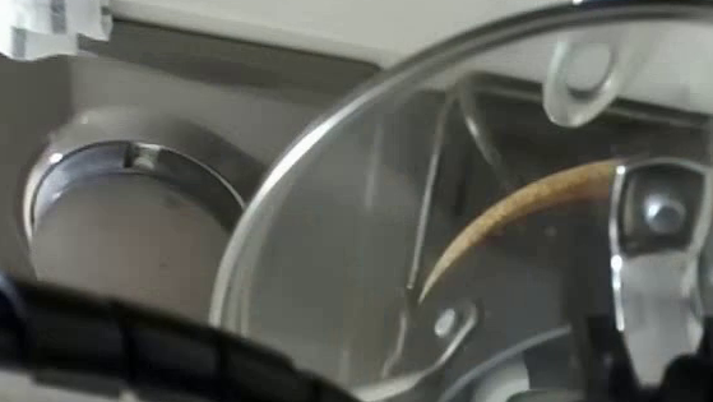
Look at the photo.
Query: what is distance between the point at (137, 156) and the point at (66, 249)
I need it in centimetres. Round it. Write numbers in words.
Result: five centimetres
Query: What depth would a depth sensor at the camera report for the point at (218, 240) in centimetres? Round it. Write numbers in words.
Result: forty-two centimetres
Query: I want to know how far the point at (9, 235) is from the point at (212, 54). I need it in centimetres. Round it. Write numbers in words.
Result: thirteen centimetres
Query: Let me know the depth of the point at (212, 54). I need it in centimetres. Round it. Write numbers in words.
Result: forty-one centimetres
